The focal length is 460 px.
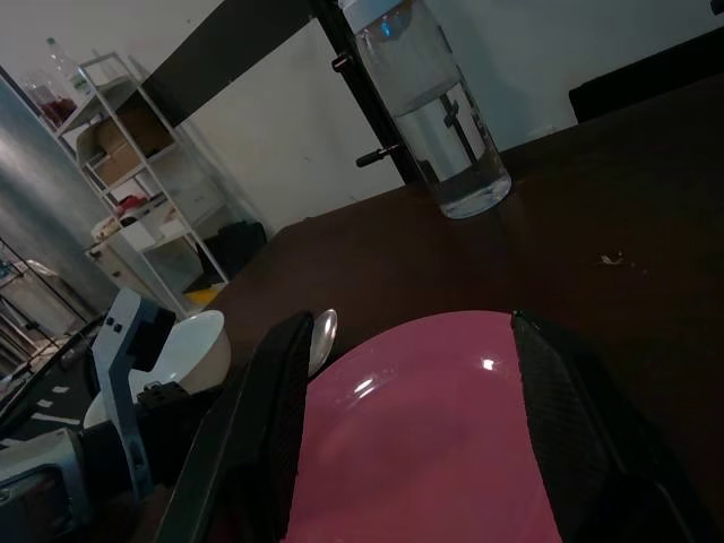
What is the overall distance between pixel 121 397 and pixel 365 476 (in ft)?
0.445

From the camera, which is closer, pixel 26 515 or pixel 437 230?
pixel 26 515

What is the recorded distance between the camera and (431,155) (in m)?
0.412

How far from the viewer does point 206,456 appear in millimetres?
67

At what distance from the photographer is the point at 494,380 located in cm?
23.1

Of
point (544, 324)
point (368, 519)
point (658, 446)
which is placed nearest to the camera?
point (658, 446)

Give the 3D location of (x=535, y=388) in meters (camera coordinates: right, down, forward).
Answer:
(0.034, 0.025, 0.091)

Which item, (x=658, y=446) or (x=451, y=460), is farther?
(x=451, y=460)

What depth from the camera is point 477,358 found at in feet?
0.815

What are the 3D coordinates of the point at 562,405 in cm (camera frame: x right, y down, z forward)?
(3.4, 2.4, 7.9)

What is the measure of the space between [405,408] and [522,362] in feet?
0.537

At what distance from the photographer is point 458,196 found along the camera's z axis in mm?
426

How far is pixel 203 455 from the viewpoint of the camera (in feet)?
0.222

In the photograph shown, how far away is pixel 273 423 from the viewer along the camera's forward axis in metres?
0.070

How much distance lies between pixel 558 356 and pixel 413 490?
15.2cm

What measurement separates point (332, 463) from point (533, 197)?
0.906ft

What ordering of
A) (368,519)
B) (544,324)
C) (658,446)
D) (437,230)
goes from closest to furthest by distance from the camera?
(658,446), (544,324), (368,519), (437,230)

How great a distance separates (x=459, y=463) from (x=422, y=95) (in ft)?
0.950

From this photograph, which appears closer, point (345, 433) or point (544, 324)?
point (544, 324)

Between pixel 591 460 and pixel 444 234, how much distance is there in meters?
0.372

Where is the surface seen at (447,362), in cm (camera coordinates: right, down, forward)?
(4.8, 5.6, 26.1)

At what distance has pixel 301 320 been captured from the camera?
10.0 centimetres

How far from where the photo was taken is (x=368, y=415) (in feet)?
0.865
